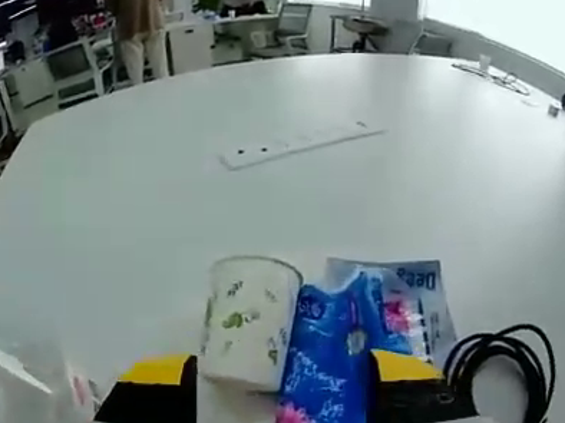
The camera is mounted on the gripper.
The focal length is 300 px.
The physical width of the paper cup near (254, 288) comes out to 5.3 cm.
